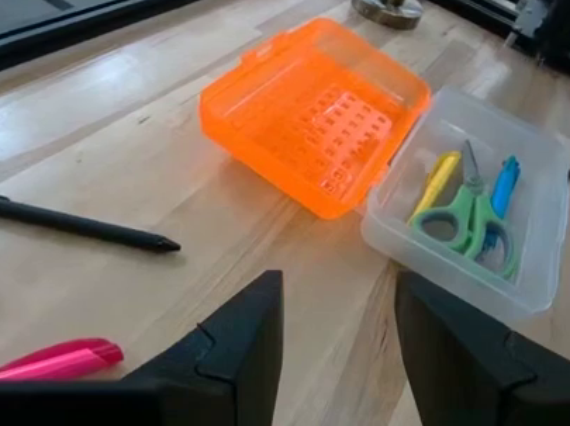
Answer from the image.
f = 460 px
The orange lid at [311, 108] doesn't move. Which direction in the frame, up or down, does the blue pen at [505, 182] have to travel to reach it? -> Up
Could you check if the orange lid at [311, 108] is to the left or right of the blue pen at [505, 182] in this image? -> Left
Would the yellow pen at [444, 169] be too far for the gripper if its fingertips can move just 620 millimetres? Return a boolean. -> False
